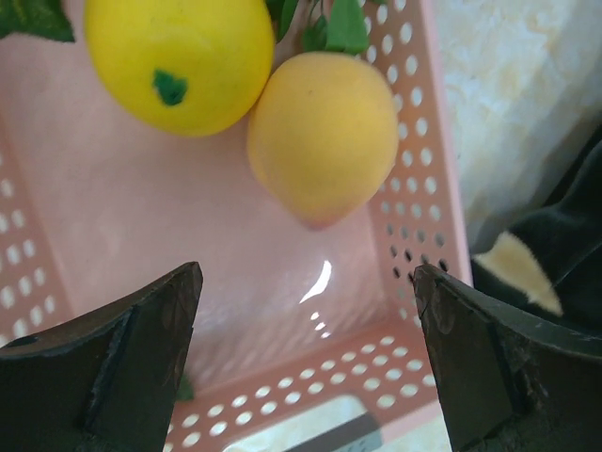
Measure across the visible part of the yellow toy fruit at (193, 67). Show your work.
Actual span ≈ 7.1 cm
Edges: (96, 67), (270, 67)
Span in pixels = 270 - 96 = 174 px
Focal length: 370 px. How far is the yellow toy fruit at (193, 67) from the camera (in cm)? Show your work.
Distance from the camera = focal length × actual span / span in pixels = 370 × 7.1 / 174 = 15.1 cm
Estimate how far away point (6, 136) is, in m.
0.18
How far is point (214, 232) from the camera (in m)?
0.22
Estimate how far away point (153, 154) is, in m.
0.21
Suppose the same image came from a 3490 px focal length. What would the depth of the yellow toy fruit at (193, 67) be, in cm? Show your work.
Distance from the camera = focal length × actual span / span in pixels = 3490 × 7.1 / 174 = 142.4 cm
